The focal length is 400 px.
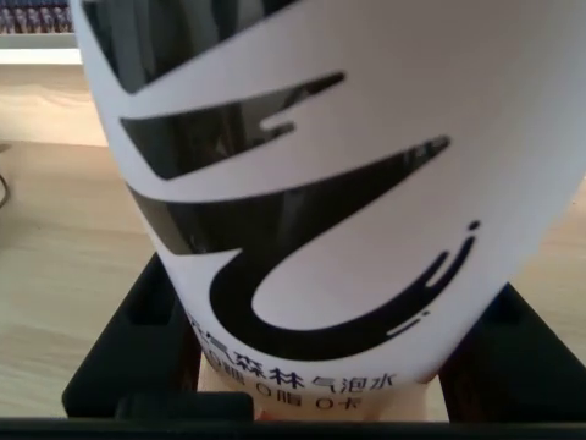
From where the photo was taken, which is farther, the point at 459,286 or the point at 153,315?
the point at 153,315

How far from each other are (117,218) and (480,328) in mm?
469

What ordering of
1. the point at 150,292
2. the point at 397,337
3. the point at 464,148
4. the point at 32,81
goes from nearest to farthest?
1. the point at 464,148
2. the point at 397,337
3. the point at 150,292
4. the point at 32,81

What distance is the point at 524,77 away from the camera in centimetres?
4.1

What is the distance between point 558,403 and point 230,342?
0.183 ft

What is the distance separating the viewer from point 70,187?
1.794 feet

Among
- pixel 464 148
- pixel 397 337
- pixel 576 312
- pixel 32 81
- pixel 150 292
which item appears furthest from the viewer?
pixel 32 81

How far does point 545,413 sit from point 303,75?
0.066 m

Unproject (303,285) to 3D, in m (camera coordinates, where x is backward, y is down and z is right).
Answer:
(-0.057, 0.009, 0.001)

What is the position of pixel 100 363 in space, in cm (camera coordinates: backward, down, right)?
(-7.1, 2.6, -3.5)

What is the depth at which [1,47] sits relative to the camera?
50.7 cm

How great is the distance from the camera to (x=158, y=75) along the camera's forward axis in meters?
0.044

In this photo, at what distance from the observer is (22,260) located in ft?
1.340

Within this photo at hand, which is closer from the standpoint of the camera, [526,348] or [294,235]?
[294,235]

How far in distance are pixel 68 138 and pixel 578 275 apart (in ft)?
2.413

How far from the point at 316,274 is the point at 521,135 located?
30mm

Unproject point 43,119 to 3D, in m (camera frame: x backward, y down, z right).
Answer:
(-0.655, -0.169, -0.419)

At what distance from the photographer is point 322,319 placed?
0.201 ft

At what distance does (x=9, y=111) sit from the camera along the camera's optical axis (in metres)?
0.664

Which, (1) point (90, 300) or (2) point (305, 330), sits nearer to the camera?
(2) point (305, 330)

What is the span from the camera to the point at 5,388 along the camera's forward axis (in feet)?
0.924

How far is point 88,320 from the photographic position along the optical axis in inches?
13.22

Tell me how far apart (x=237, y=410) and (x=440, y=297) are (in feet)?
0.118
